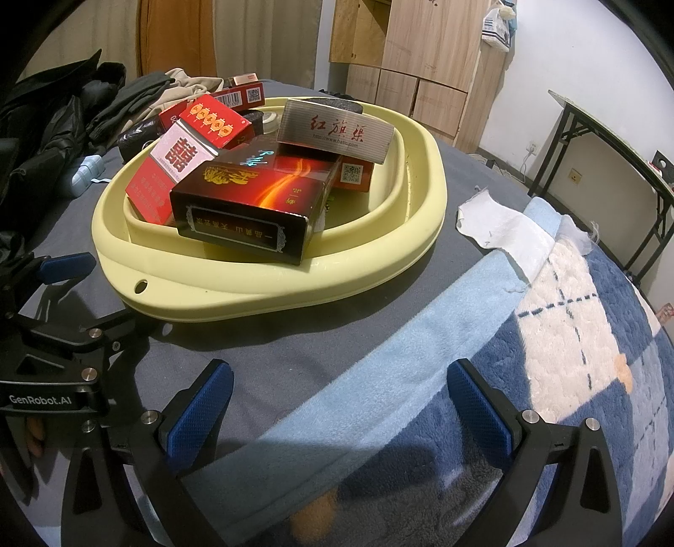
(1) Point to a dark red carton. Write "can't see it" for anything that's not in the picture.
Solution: <252, 202>
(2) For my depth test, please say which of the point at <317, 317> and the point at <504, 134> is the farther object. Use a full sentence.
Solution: For the point at <317, 317> versus the point at <504, 134>, the deeper object is the point at <504, 134>.
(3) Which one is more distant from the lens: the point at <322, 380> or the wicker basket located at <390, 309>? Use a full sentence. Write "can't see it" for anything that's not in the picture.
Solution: can't see it
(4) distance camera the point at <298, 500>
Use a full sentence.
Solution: Relative to the camera, the point at <298, 500> sits at a depth of 68 millimeters.
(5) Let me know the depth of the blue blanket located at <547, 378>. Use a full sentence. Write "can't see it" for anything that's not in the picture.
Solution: Seen from the camera, the blue blanket located at <547, 378> lies at a depth of 97 millimeters.
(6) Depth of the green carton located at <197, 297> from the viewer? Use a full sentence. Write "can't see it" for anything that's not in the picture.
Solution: can't see it
